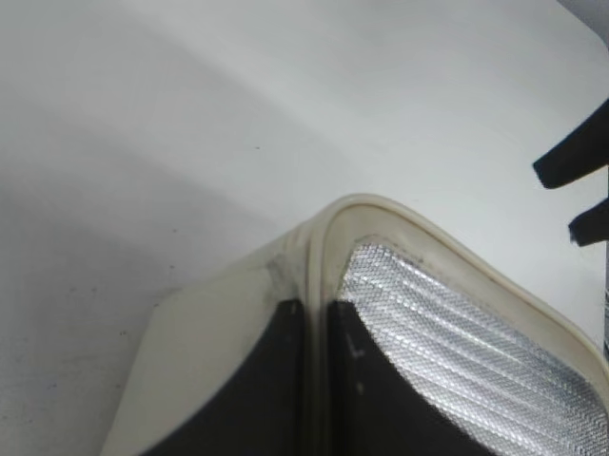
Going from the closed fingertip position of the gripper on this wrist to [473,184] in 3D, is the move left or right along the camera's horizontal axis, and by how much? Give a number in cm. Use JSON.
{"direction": "right", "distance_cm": 13.2}

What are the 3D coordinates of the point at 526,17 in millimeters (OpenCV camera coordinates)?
(230, -202, 488)

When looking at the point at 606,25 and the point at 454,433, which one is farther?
the point at 606,25

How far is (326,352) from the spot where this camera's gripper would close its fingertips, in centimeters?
1.5

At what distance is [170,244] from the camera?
0.25 meters

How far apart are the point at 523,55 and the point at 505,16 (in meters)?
0.04

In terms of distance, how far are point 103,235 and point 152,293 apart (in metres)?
0.04

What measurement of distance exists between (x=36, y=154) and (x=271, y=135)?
5.21 inches

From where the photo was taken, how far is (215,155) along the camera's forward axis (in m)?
0.28

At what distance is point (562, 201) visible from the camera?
0.42 metres

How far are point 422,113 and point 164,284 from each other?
0.24 m

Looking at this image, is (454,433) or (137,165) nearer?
(454,433)

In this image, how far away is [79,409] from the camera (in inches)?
8.31

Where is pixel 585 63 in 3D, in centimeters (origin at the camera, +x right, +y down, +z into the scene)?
(30.6, -16.3, 51.4)

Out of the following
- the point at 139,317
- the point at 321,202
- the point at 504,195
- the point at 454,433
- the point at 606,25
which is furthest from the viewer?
the point at 606,25

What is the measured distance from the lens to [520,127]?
42.4cm

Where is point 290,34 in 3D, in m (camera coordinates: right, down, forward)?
(-0.010, -0.128, 0.337)

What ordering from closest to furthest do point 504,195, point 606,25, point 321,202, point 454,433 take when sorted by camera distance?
point 454,433 → point 321,202 → point 504,195 → point 606,25

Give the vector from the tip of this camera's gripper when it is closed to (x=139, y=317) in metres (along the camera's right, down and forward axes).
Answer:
(-0.084, 0.021, 0.114)

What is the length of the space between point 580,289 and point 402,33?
0.849 feet

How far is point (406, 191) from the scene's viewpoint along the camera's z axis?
33.9cm

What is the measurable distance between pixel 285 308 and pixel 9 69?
8.71 inches

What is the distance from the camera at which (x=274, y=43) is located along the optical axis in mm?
328

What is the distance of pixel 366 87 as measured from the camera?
354mm

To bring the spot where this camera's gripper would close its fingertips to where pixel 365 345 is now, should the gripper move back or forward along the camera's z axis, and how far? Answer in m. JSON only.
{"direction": "back", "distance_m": 0.026}

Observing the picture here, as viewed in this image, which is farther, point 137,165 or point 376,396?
point 137,165

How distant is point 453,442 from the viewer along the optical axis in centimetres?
6.4
